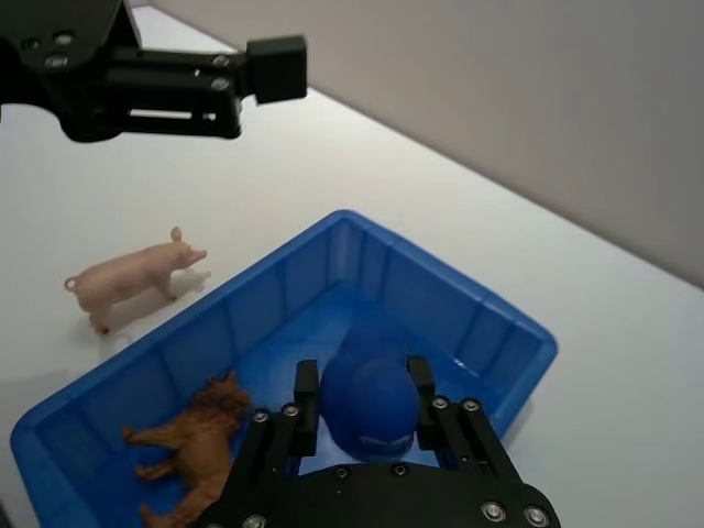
rounded blue toy pixel = x=373, y=403
